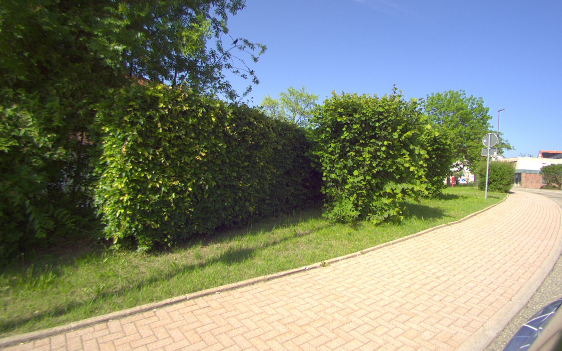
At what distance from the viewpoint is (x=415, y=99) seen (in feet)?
25.7

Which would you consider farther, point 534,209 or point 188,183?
point 534,209

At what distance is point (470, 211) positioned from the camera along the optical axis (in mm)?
9958

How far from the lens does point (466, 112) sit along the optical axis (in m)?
34.5

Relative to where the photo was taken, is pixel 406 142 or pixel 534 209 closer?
pixel 406 142

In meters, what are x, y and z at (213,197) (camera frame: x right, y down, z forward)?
(-1.14, 0.36, 5.34)

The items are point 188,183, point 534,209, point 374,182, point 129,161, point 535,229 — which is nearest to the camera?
point 129,161

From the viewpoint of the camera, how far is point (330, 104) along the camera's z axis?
7.31 metres

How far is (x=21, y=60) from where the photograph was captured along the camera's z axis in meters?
4.37

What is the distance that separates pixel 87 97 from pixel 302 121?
4.55 metres

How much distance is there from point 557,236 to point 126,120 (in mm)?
9268

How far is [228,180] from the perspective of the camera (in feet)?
18.3

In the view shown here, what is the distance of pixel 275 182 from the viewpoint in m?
7.01

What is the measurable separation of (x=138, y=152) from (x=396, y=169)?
549cm

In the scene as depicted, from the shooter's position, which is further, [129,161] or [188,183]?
[188,183]

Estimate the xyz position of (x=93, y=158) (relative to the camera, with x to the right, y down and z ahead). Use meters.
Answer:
(-2.75, -0.24, 4.64)

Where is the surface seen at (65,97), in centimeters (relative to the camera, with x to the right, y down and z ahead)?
(-323, -113, 470)

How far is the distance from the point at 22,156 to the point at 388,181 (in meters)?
6.78

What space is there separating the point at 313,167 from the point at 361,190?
2.09 m

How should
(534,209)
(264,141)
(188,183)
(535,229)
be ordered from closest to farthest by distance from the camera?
(188,183) → (264,141) → (535,229) → (534,209)

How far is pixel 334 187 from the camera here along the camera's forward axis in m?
7.74

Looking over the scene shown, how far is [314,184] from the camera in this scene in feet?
30.3

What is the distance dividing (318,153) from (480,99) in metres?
36.7
